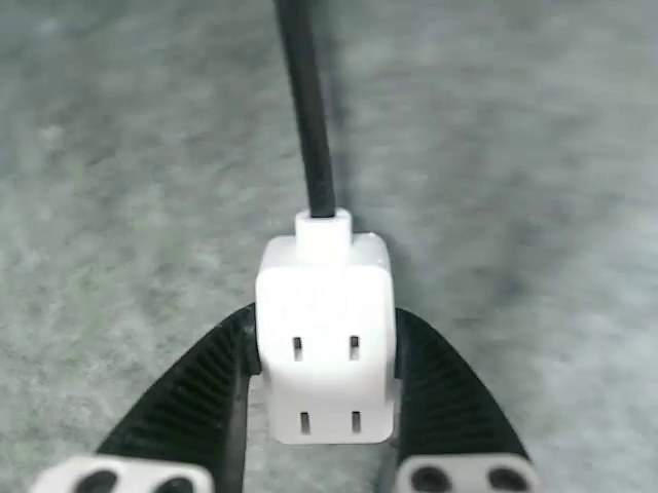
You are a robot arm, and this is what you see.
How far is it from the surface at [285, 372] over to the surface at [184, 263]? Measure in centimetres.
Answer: around 3.9 cm
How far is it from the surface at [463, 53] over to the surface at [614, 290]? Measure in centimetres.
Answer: around 7.6 cm
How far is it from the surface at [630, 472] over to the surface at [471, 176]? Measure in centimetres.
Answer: around 12.8 cm
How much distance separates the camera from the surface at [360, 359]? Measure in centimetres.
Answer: around 10.6 cm
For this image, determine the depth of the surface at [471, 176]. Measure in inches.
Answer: around 4.3 in
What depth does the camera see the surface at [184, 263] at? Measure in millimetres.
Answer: around 120 mm
